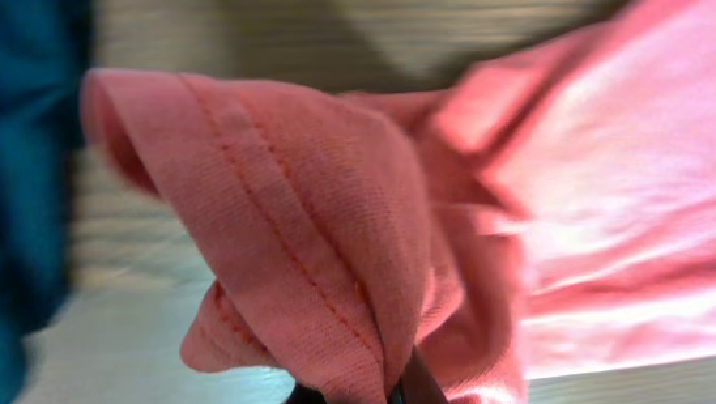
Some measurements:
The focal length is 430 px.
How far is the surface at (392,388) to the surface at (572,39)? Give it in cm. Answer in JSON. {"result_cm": 19.2}
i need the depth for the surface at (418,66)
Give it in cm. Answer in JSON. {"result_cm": 19.5}
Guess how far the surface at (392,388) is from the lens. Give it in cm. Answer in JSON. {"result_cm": 6.7}
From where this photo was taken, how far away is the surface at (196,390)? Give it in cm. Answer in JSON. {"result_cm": 21.3}
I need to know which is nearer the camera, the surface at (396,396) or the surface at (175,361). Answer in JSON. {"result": "surface at (396,396)"}
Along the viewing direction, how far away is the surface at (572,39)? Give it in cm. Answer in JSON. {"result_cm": 19.6}
